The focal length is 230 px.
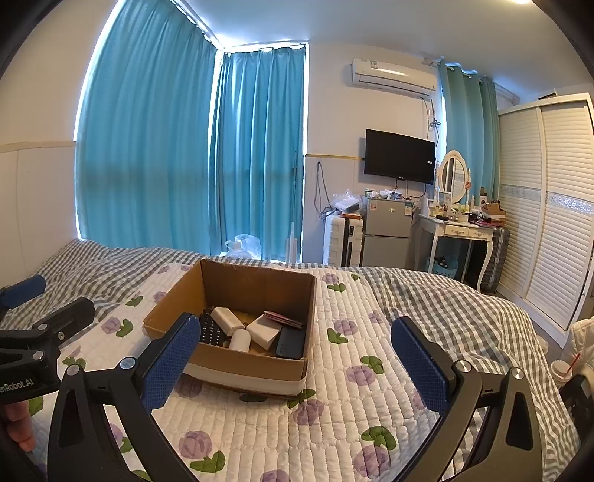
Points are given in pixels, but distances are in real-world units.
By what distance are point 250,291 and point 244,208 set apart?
78.43 inches

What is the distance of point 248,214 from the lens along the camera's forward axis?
231.3 centimetres

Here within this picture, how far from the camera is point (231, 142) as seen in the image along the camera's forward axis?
210.1cm

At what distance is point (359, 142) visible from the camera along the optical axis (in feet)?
6.374

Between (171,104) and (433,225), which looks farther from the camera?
(433,225)

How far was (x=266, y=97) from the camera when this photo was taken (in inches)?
77.06

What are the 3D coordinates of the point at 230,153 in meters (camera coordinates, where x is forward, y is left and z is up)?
(2.132, 0.681, 0.985)

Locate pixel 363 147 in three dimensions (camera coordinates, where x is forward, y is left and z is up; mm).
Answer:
(1951, -630, 969)

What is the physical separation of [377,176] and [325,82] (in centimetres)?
108.6

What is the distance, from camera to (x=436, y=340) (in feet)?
1.073

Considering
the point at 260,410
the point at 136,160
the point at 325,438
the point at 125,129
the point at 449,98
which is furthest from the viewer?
the point at 449,98

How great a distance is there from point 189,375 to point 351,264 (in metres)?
1.678

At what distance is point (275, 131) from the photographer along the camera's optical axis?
2.061 metres

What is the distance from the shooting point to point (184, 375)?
0.292m

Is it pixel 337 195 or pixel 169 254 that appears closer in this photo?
pixel 169 254

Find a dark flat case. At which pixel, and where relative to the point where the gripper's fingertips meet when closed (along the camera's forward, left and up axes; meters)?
(291, 343), offset (0.204, 0.010, -0.109)

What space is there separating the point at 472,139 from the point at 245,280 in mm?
2616

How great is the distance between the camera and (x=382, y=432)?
0.195 m
